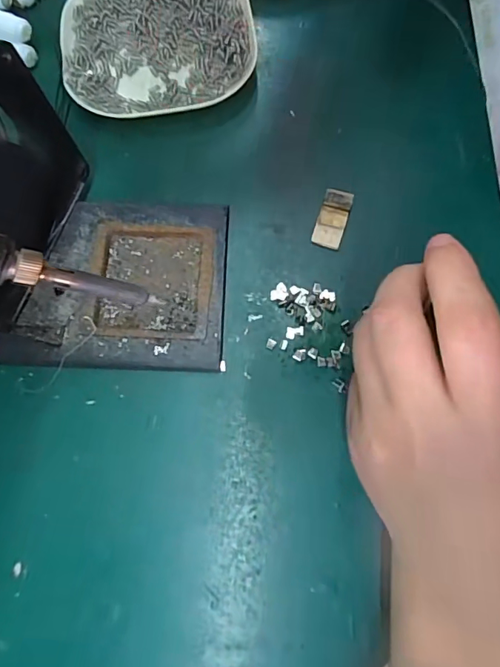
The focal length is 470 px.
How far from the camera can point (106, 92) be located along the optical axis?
1.001ft

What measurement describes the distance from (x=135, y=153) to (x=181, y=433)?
0.186 m

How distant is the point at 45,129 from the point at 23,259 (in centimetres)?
11.7

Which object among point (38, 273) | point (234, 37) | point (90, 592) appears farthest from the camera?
point (234, 37)

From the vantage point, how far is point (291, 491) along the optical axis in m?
0.280

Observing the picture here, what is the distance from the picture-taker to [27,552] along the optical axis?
0.277m

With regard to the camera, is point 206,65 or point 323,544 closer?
point 323,544

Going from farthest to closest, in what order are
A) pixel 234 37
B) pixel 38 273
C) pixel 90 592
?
pixel 234 37, pixel 90 592, pixel 38 273

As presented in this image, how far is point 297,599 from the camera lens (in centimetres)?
27.3

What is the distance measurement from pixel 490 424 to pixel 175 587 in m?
0.183

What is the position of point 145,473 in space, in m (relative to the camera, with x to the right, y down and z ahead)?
(-0.058, 0.068, 0.281)

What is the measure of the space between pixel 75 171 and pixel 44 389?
5.21 inches

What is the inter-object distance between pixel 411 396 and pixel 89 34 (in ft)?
1.101

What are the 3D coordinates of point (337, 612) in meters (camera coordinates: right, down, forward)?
(0.041, 0.126, 0.272)

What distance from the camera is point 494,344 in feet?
0.522

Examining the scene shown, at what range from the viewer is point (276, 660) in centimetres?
26.9

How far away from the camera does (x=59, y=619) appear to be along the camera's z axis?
27.3 cm

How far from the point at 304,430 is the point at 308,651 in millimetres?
95

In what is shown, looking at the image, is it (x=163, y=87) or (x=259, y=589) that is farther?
(x=163, y=87)

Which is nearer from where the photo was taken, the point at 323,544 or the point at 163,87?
the point at 323,544

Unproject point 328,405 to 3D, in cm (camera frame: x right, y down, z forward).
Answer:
(4.3, 3.4, 28.4)

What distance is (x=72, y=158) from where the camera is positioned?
26.9cm

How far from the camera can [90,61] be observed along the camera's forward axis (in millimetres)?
309
